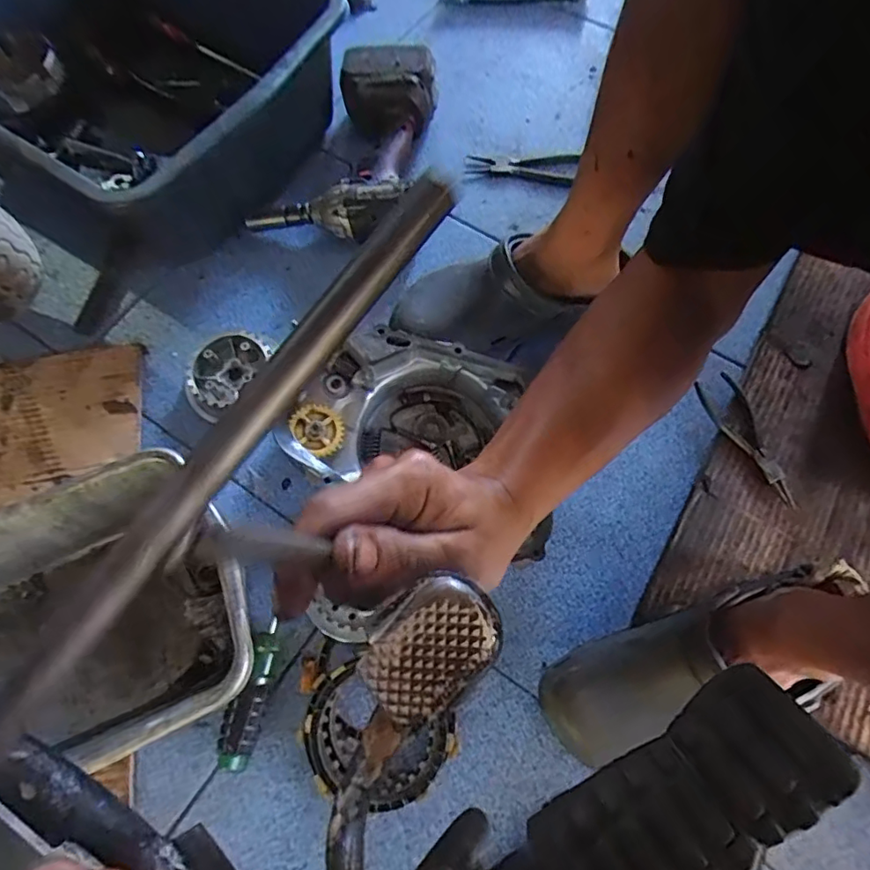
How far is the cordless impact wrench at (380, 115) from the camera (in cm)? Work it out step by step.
Opposite edges: (425, 46), (249, 230)
True size parallel to the image plane ≈ 31.0 cm
Size in the image = √((425 - 249)² + (230 - 46)²) = 255 px
Focal length ≈ 560 px
Depth = focal length · true size / size in the image = 560 · 31.0 / 255 = 68.1 cm
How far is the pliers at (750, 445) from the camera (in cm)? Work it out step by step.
Opposite edges: (695, 382), (794, 507)
True size parallel to the image plane ≈ 15.8 cm
Size in the image = √((794 - 695)² + (507 - 382)²) = 159 px
Depth = focal length · true size / size in the image = 560 · 15.8 / 159 = 55.6 cm
